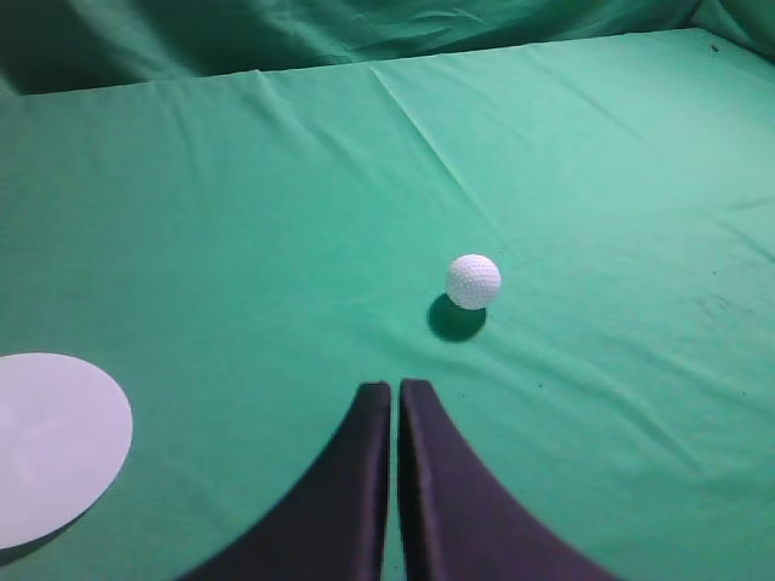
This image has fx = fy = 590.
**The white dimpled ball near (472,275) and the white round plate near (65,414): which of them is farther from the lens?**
the white dimpled ball

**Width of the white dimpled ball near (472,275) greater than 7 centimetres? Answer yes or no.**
no

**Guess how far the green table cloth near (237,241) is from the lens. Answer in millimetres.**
approximately 471 millimetres

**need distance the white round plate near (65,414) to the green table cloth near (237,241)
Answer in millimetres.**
approximately 176 millimetres

